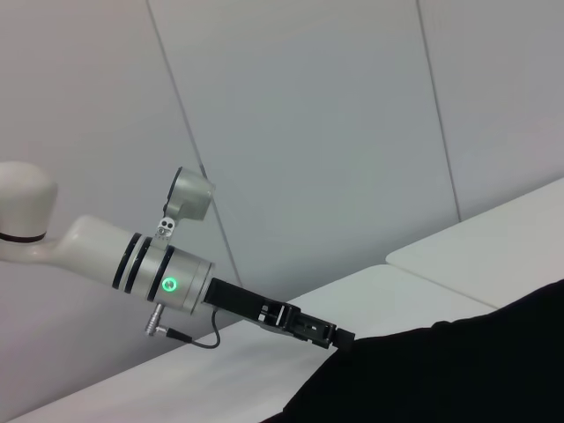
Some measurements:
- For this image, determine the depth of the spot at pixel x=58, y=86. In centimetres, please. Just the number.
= 69.4
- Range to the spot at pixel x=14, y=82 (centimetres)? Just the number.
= 67.8
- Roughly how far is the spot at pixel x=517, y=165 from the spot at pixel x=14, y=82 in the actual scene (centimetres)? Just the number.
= 79.2
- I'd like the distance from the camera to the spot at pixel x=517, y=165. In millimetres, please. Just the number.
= 937
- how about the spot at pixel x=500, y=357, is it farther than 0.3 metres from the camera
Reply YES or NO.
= YES
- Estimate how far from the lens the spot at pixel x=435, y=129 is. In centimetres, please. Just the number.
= 87.4
